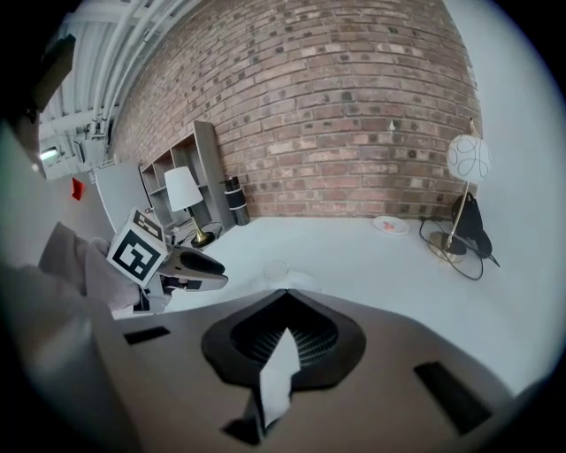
point (380, 203) depth value: 520 mm.
white drum shade (x, y): (183, 188)
Distance (point (289, 227), point (334, 226)): 199 mm.
